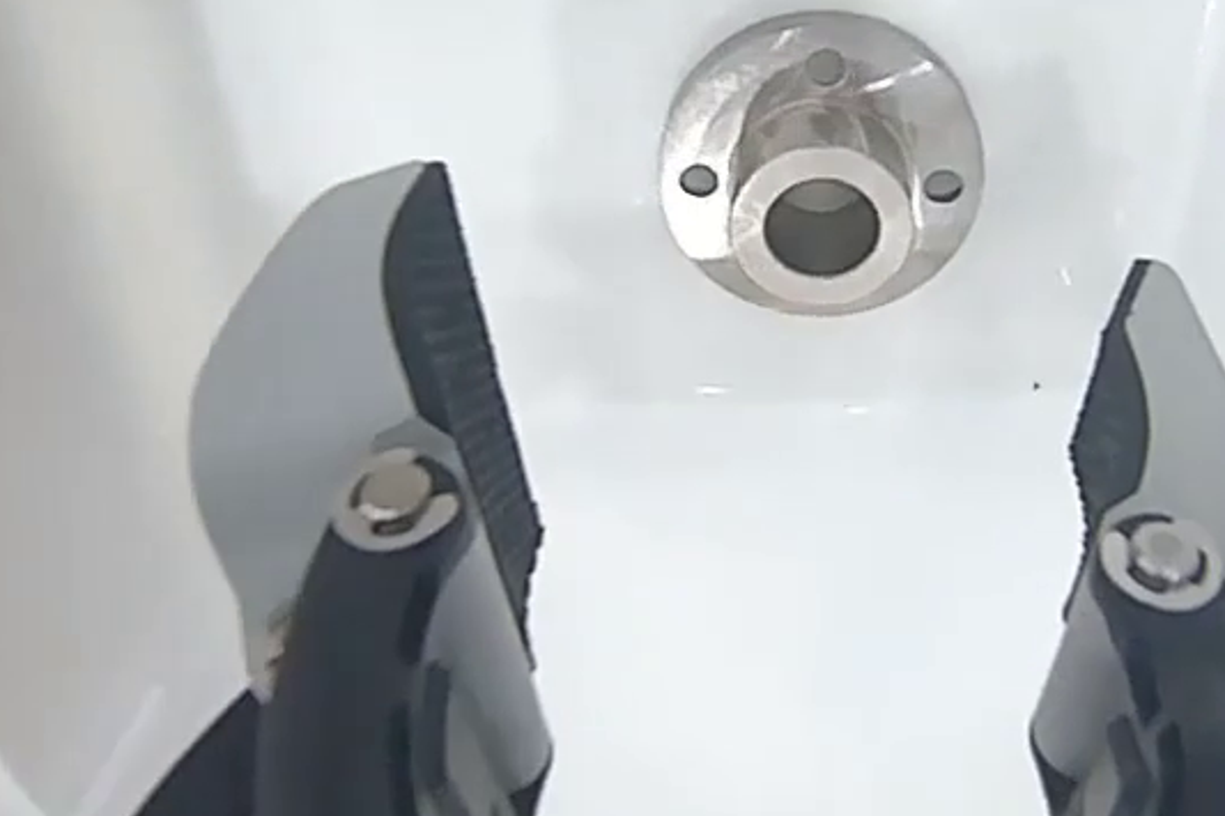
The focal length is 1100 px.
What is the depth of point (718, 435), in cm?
23.1
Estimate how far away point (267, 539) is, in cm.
9.1
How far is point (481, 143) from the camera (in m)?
0.196
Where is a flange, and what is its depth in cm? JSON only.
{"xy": [821, 166], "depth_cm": 17.3}
